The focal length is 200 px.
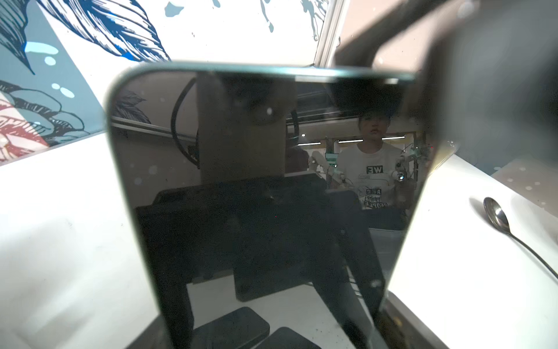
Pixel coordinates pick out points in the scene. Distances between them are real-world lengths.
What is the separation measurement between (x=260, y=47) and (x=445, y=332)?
22.09 inches

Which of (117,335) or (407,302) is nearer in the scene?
(117,335)

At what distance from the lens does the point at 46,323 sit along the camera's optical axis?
174 millimetres

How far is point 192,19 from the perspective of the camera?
350 mm

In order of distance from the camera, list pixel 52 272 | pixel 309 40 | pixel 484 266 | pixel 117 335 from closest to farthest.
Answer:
pixel 117 335 → pixel 52 272 → pixel 484 266 → pixel 309 40

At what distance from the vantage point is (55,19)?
0.819 ft

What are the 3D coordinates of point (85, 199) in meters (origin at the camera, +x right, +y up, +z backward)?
(-0.243, -0.034, -0.247)

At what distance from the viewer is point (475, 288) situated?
248 millimetres

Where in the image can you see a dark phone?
(259, 187)

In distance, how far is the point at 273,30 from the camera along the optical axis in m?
0.469

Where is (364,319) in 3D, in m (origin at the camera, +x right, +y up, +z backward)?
(0.030, -0.048, -0.067)

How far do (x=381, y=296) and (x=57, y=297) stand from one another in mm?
283

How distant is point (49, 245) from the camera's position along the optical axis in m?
0.212

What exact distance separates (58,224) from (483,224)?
0.587m

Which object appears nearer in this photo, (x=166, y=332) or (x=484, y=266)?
(x=166, y=332)

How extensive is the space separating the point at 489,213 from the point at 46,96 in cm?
69.2

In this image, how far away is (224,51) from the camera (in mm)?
420

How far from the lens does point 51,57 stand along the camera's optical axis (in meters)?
0.265
